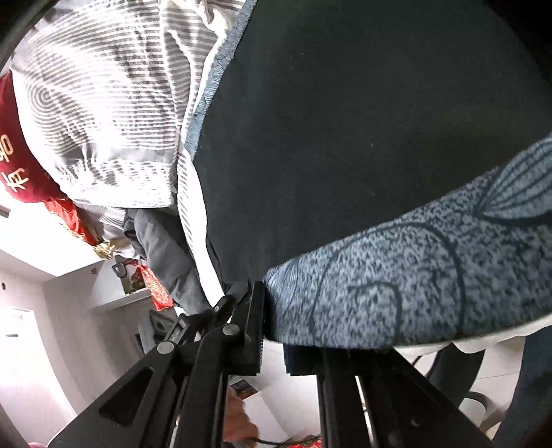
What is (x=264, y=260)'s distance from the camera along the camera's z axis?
18.6cm

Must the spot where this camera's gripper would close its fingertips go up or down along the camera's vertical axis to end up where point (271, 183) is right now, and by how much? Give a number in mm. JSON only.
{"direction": "up", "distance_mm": 76}

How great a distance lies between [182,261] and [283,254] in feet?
2.089

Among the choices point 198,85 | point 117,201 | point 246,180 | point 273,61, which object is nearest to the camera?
point 273,61

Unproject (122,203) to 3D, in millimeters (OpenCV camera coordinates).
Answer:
(-543, -115, 631)

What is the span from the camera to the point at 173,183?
1.903 ft

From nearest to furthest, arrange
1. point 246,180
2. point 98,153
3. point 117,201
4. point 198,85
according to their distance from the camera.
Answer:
point 246,180, point 198,85, point 98,153, point 117,201

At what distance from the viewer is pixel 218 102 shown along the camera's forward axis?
0.759ft

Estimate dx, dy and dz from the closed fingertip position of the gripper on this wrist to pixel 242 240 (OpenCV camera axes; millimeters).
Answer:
(-31, -31, 87)

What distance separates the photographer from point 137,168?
0.491 meters

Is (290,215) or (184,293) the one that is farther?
(184,293)

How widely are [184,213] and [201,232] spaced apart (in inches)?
7.18

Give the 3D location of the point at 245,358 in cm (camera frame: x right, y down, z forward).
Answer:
(-0.9, 4.5, 6.7)

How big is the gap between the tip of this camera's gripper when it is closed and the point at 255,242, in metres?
0.075

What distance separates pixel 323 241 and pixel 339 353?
75 millimetres

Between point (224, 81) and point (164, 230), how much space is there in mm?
616

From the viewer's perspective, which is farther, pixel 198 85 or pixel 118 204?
pixel 118 204

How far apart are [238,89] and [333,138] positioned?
0.142 metres

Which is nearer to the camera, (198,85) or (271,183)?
(271,183)

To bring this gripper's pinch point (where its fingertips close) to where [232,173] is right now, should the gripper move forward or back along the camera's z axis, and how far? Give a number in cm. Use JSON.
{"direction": "forward", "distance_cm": 9.0}

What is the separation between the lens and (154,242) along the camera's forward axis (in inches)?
26.38

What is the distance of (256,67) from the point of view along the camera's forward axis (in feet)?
0.487

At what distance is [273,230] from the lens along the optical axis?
17.0cm

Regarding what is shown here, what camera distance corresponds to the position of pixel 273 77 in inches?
5.27

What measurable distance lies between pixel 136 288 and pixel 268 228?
3196 millimetres

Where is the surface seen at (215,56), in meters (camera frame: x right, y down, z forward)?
(-0.086, -0.276, 0.232)

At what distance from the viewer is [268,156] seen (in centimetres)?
16.0
